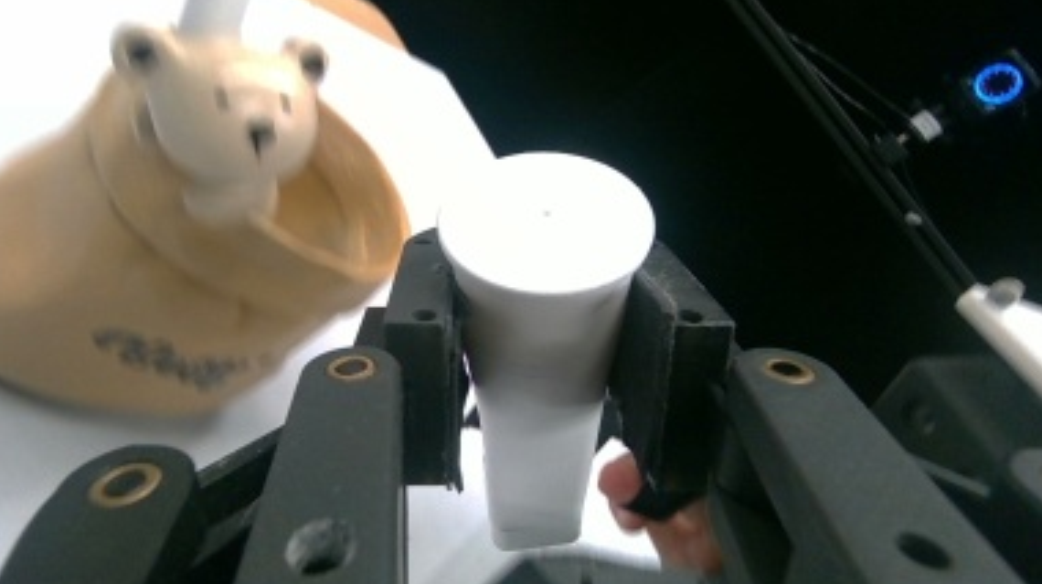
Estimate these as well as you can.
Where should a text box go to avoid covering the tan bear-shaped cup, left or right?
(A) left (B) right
B

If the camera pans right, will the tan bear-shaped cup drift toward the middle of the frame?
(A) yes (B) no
B

